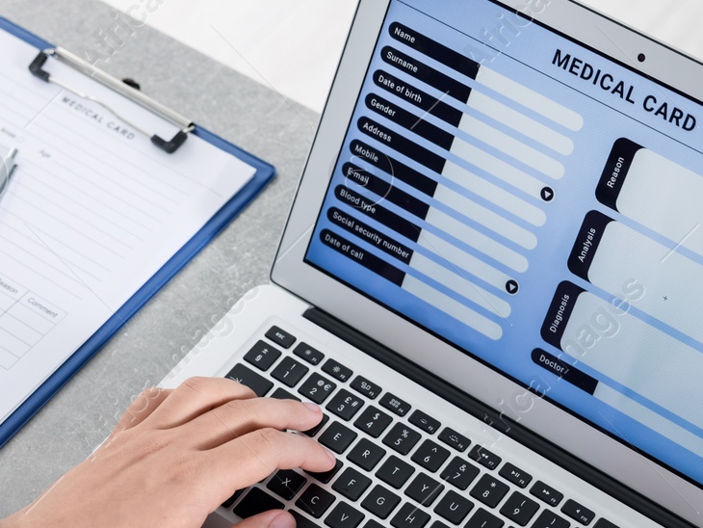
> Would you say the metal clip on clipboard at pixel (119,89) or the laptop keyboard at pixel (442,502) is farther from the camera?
The metal clip on clipboard is farther.
